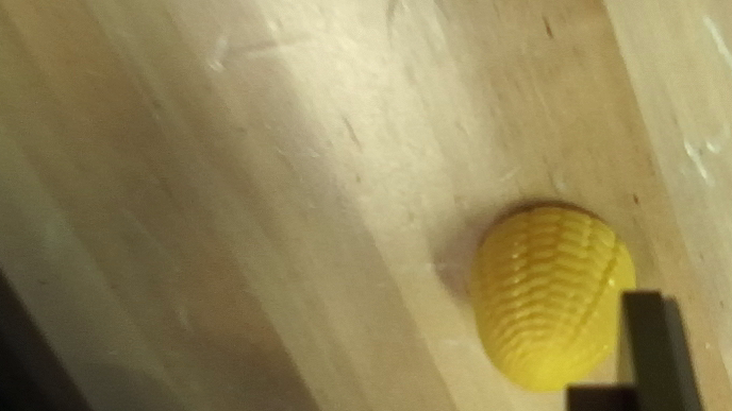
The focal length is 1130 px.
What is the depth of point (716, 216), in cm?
25.8
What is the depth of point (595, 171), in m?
0.255
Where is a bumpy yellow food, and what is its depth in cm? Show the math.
Location: (546, 294)
Opposite edges: (518, 385), (574, 206)
Apparent size = √((574 - 518)² + (385 - 206)²) = 188 px
True size ≈ 4.3 cm
Distance from the camera = focal length · true size / apparent size = 1130 · 4.3 / 188 = 25.8 cm
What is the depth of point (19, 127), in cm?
26.2
